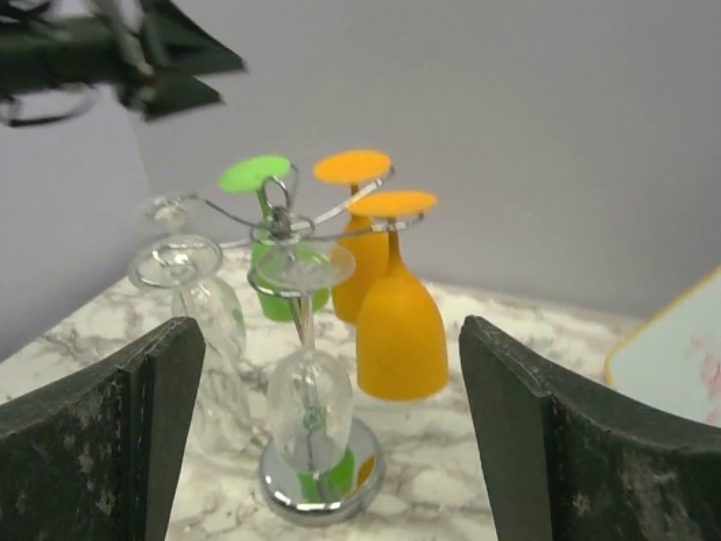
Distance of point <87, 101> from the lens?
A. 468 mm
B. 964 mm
B

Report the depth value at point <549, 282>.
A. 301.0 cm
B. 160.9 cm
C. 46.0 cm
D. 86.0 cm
D

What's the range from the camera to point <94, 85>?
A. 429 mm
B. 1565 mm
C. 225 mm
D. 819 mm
A

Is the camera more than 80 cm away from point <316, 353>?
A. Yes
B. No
B

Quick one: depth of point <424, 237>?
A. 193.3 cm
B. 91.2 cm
B

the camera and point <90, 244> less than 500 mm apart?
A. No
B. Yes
A

